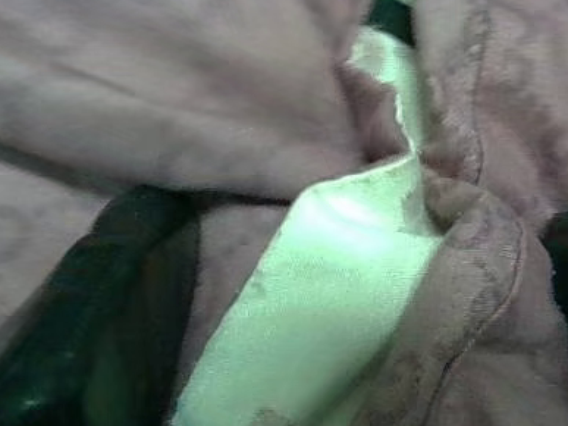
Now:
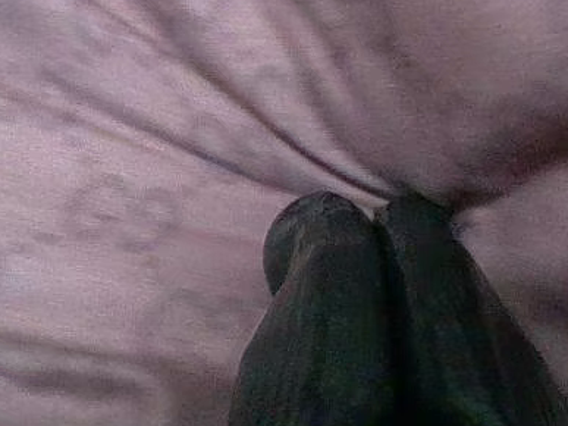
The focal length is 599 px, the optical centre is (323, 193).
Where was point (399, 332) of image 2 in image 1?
moved
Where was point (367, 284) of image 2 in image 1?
moved
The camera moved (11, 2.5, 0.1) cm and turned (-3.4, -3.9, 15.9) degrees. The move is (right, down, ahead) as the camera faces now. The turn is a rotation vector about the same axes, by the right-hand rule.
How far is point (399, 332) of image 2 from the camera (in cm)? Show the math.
In image 1: it moved, so can't triangulate
Depth by eye ≈ 6.3 cm
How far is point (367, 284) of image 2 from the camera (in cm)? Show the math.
In image 1: it moved, so can't triangulate
Depth by eye ≈ 6.6 cm
